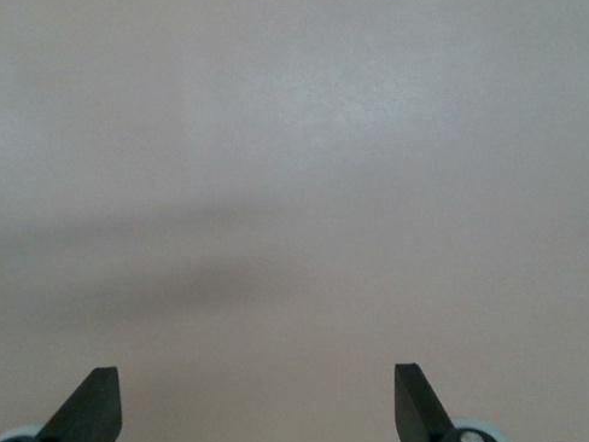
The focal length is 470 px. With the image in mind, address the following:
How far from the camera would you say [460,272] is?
0.63 metres

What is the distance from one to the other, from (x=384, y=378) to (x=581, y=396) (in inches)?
11.11

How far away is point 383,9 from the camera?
56.8 centimetres

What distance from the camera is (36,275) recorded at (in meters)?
0.61

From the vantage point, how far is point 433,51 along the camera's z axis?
0.58 metres

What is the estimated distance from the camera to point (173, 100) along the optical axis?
577 millimetres

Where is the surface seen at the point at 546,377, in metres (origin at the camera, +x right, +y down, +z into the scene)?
(0.351, 0.217, 0.659)

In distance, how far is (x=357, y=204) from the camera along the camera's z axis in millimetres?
608

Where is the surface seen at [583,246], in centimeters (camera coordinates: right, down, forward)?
(38.9, 3.5, 62.9)

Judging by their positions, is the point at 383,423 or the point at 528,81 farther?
the point at 383,423

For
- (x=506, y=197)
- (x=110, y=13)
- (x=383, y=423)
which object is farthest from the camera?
(x=383, y=423)

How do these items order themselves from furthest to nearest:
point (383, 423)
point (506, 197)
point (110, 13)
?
point (383, 423) → point (506, 197) → point (110, 13)

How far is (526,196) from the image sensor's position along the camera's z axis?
61.5 centimetres

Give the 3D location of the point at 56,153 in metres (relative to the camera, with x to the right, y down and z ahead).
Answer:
(-0.301, -0.085, 0.581)

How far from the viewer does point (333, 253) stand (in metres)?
0.62

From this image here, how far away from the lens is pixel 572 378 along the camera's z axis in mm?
661

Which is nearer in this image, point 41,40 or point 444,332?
point 41,40

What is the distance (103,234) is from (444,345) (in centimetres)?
47.9

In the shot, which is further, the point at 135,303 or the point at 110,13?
the point at 135,303

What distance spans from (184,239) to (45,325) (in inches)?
8.62

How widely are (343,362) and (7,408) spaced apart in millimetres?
458

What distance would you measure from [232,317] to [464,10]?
492 millimetres

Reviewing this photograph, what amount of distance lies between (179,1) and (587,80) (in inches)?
20.73
